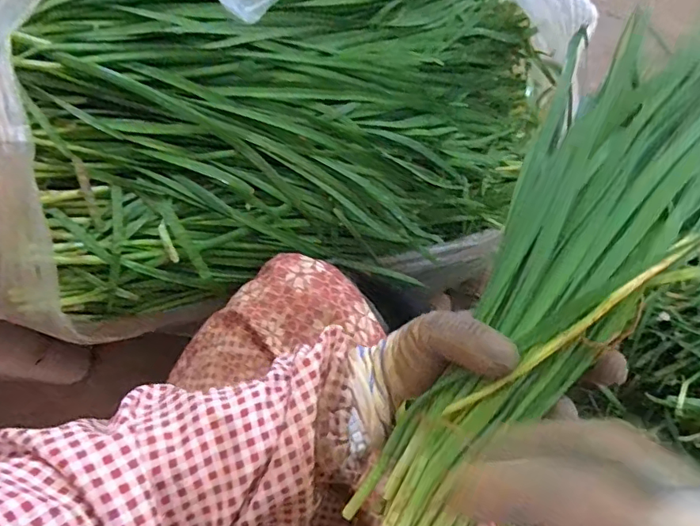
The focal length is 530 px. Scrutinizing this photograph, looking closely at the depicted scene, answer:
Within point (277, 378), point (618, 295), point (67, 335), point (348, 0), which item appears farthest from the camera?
point (348, 0)

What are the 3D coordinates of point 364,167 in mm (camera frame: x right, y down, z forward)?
(15, -89, 500)

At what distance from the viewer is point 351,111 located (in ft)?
1.65

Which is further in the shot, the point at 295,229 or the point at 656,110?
the point at 295,229

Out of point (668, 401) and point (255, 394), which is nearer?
point (255, 394)

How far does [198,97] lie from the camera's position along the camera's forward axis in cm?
46.1

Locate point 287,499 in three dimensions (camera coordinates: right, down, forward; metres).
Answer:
(-0.036, 0.137, 0.306)

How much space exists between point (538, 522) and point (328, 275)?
30.8cm

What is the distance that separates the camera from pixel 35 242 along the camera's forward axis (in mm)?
386

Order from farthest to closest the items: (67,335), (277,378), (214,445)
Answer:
(67,335), (277,378), (214,445)

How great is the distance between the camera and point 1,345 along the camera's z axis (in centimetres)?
62.0

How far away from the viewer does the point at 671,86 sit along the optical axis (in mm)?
324

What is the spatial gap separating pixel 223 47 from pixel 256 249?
0.17 meters

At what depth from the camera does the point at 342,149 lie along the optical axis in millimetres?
489

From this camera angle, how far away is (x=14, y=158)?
358mm

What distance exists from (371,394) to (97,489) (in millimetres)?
152

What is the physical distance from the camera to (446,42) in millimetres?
522

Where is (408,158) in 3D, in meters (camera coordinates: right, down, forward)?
(0.058, -0.101, 0.514)

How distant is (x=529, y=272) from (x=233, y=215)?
25.9 cm

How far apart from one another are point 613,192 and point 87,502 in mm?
326

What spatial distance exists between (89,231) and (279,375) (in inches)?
8.17

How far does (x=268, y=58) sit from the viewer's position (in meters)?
0.48
